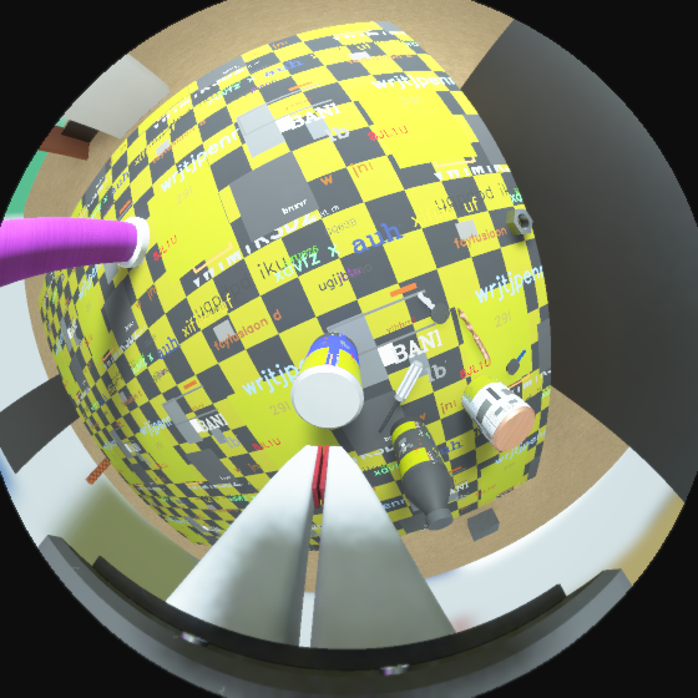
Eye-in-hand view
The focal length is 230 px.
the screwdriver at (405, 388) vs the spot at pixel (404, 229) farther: the screwdriver at (405, 388)
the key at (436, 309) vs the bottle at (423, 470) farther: the key
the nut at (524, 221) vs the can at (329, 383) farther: the nut
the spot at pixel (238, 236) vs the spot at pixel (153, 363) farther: the spot at pixel (153, 363)
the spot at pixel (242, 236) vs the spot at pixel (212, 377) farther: the spot at pixel (212, 377)
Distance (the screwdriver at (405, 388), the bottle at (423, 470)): 116 millimetres
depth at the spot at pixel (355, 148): 224 millimetres
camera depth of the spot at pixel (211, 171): 223 millimetres
